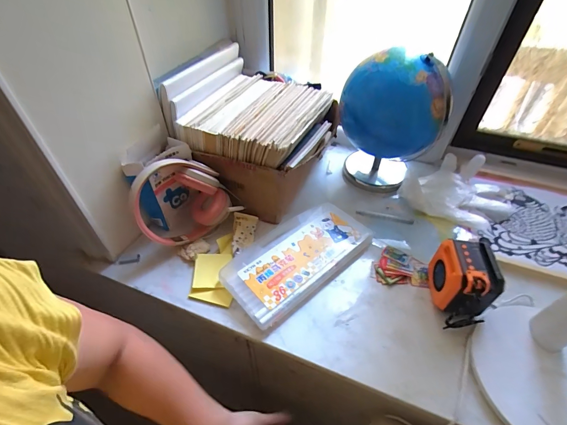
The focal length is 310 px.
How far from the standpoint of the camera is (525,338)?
474 mm

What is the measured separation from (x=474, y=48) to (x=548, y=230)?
40.9 centimetres

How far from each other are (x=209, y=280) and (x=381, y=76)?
0.487 meters

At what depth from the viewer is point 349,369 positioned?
44.5cm

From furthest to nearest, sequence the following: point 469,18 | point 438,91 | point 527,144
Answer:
point 527,144, point 469,18, point 438,91

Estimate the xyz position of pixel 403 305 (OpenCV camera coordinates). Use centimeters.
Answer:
(20.2, 15.8, 51.9)

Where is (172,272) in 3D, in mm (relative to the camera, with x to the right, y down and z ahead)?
(-207, 111, 563)

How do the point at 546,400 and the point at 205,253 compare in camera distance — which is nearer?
the point at 546,400

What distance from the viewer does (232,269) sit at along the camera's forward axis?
53.2 cm

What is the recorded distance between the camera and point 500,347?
46.6cm

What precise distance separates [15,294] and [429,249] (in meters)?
0.646

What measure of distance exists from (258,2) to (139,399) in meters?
0.851

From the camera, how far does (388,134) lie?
1.970 ft

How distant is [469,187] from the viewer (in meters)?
0.705

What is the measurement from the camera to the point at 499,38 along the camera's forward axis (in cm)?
65.0

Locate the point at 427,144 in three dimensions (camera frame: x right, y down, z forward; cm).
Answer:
(29.0, -13.8, 62.8)

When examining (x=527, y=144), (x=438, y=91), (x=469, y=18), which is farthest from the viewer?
(x=527, y=144)

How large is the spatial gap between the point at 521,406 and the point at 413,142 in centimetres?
45.8

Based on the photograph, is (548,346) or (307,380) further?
(307,380)

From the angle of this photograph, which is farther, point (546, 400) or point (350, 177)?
point (350, 177)

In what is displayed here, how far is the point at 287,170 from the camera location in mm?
564

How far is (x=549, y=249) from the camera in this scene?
60.6cm

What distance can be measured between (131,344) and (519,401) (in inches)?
20.54
